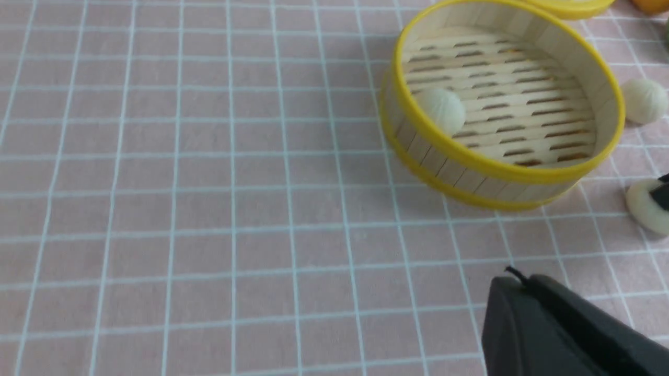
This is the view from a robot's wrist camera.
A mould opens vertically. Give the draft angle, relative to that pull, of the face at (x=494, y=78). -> About 89°.
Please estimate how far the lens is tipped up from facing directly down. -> About 30°.
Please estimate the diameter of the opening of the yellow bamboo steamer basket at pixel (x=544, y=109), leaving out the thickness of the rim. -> About 8.0 inches.
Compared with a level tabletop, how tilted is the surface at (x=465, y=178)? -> About 87°.
